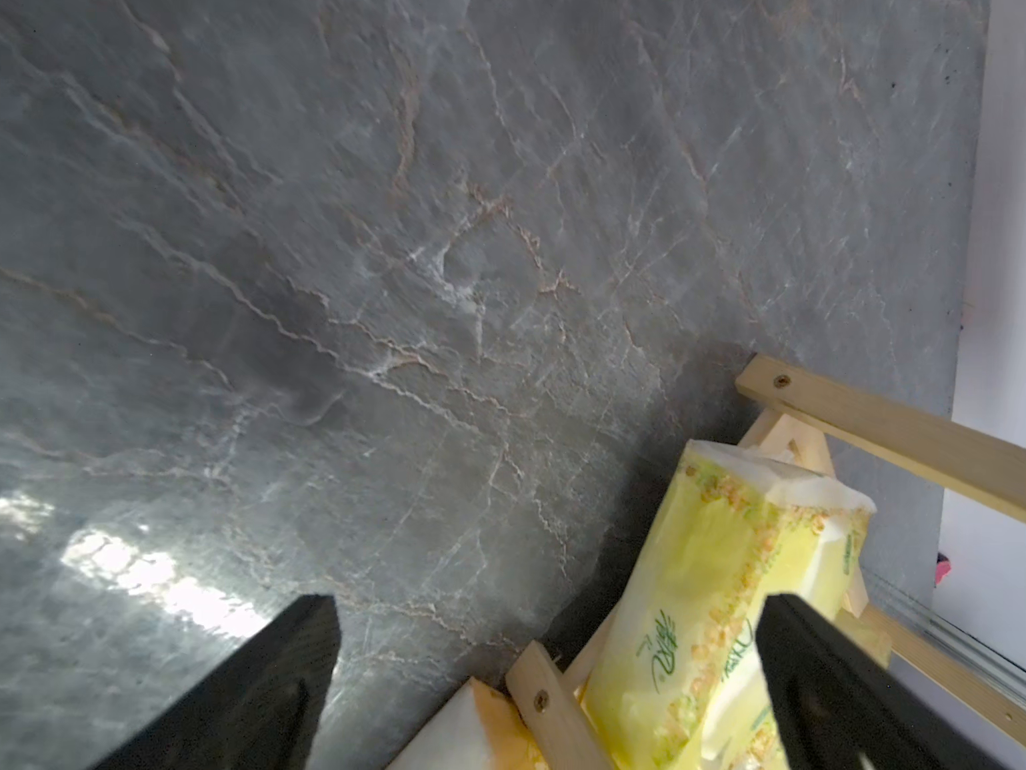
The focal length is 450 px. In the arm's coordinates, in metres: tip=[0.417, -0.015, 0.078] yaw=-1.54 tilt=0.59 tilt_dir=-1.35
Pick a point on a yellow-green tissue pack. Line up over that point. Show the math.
Yellow-green tissue pack: pixel (758, 529)
Spot straight below the gripper: (432, 471)
Gap right in the image ~ 0.090 m
Gap up in the image ~ -0.023 m
Image right, in the arm's axes = (cos(yaw), sin(yaw)) = (cos(-1.54), sin(-1.54)) = (0.031, -1.000)
Image up, in the arm's axes = (-sin(yaw), cos(yaw)) = (1.000, 0.031)
Move = gap right * image right + gap up * image up = 0.090 * (0.031, -1.000) + (-0.023) * (1.000, 0.031) = (-0.020, -0.091) m
Target = tip + move = (0.417, -0.015) + (-0.020, -0.091) = (0.397, -0.106) m
Distance to move = sqrt((-0.020)**2 + (-0.091)**2) = 0.093 m
Lined up to begin with (within 0.02 m)? 0.093 >= 0.02, so no
